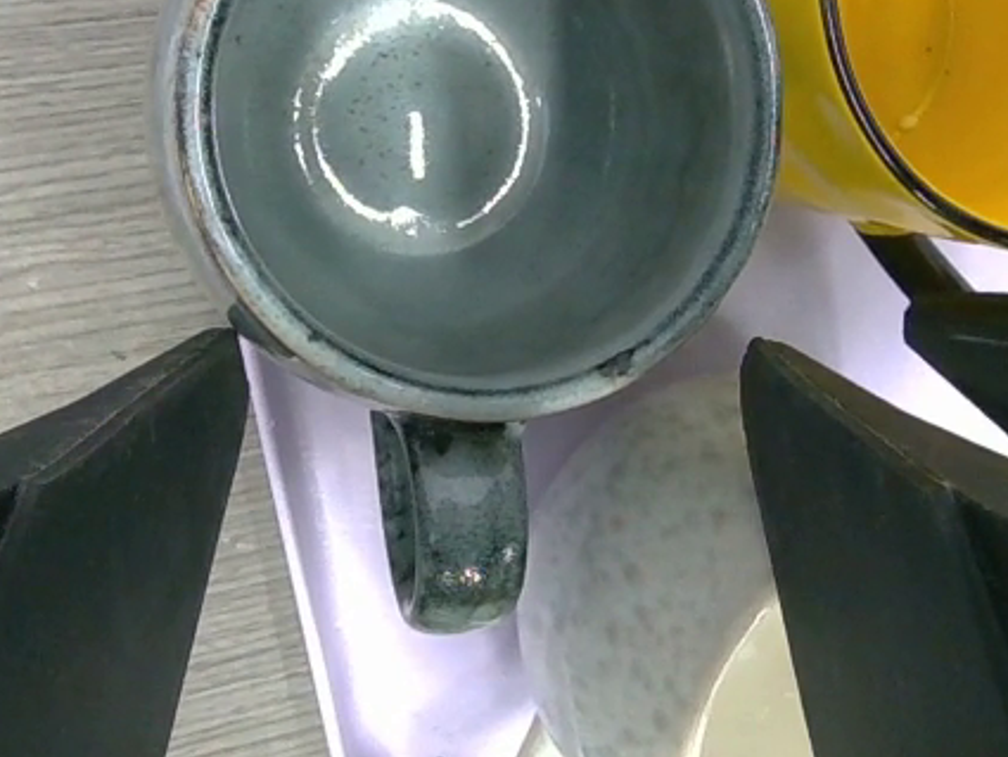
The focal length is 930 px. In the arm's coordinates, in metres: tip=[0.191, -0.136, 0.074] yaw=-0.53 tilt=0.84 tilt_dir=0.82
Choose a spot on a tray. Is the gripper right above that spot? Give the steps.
Tray: pixel (423, 713)
Where the gripper would land: (491, 354)
Offset right in the picture: about -0.001 m
Offset up in the picture: about -0.098 m
Picture right, in the arm's axes = (cos(yaw), sin(yaw)) = (cos(-0.53), sin(-0.53)) = (0.863, -0.506)
Picture up, in the arm's axes = (-sin(yaw), cos(yaw)) = (0.506, 0.863)
Move = offset right * picture right + offset up * picture up = -0.001 * (0.863, -0.506) + (-0.098) * (0.506, 0.863) = (-0.050, -0.084) m
New position = tip + move = (0.191, -0.136) + (-0.050, -0.084) = (0.141, -0.220) m
Distance to move = sqrt((-0.050)^2 + (-0.084)^2) = 0.098 m
Lined up (within 0.02 m)? 0.098 >= 0.02, so no
